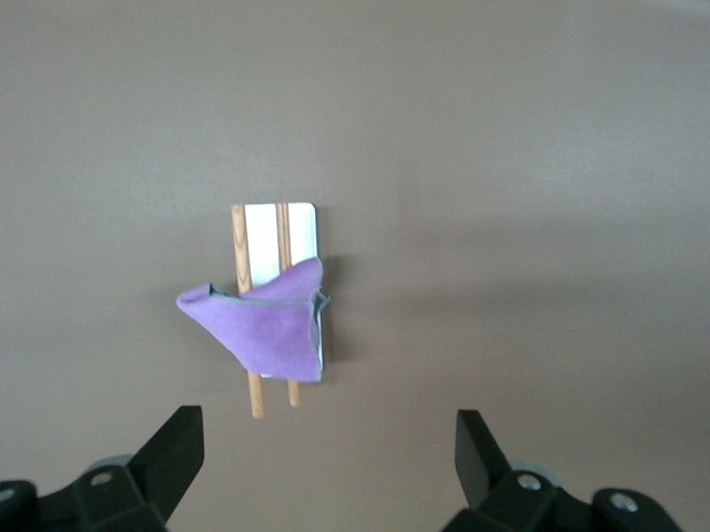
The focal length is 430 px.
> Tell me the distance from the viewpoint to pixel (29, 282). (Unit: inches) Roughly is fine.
23 inches
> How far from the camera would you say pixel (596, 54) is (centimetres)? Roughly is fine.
55 centimetres
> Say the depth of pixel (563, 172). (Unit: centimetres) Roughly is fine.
57 centimetres
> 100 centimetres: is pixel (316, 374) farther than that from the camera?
no
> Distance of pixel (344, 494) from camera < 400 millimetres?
no
